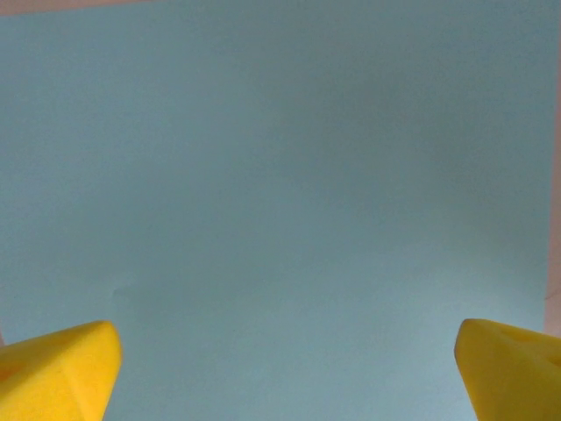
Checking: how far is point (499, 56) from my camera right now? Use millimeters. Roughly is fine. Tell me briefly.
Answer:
Seen from the camera, point (499, 56) lies at a depth of 109 mm.
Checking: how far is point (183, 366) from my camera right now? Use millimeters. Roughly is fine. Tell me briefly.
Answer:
Seen from the camera, point (183, 366) lies at a depth of 129 mm.
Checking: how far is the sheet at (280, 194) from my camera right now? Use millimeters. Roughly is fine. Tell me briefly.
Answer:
Seen from the camera, the sheet at (280, 194) lies at a depth of 116 mm.
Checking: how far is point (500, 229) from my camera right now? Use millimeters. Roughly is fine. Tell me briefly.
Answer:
Seen from the camera, point (500, 229) lies at a depth of 121 mm.
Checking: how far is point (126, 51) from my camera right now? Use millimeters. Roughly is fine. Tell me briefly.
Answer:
Seen from the camera, point (126, 51) lies at a depth of 106 mm.
